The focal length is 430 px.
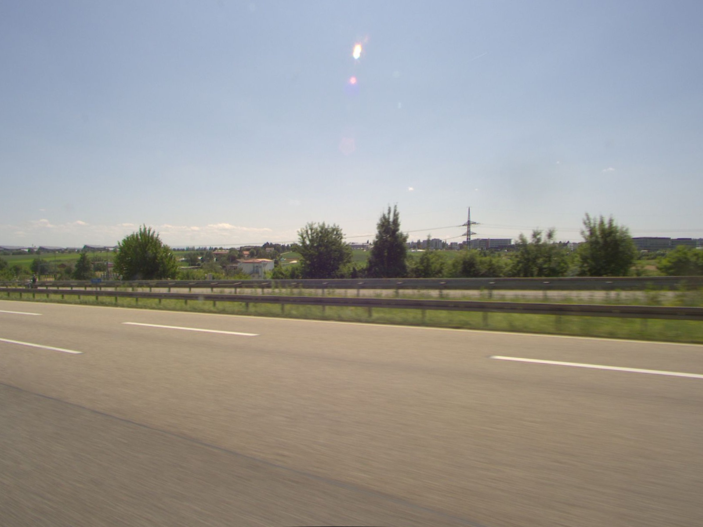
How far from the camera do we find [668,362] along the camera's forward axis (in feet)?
26.3

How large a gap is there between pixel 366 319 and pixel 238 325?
13.9 feet

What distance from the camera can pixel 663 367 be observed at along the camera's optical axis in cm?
744

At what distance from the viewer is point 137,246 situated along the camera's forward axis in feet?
174

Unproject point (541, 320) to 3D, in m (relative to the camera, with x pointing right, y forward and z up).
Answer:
(5.76, 13.36, -1.67)

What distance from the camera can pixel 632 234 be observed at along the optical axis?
29.4 meters

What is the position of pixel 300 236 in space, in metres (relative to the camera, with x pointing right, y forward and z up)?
(-4.78, 40.32, 2.40)

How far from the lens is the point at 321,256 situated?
131 feet

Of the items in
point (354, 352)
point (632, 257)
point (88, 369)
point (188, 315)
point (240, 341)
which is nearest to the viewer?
point (88, 369)

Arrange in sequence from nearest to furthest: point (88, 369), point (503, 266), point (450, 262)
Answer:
point (88, 369), point (503, 266), point (450, 262)

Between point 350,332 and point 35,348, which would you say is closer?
point 35,348

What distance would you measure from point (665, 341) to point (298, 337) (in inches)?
345

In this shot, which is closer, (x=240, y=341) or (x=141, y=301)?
(x=240, y=341)

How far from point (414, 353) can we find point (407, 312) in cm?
822

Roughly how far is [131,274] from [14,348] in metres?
52.8

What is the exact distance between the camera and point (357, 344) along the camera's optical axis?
969 centimetres

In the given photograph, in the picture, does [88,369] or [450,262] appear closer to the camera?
[88,369]

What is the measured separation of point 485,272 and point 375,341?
929 inches

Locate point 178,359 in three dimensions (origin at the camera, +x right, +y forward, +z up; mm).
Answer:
(-3180, 7764, -1689)

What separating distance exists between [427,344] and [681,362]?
15.2 ft

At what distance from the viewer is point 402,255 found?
120ft

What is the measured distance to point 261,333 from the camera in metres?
11.5

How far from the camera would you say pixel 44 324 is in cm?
1329
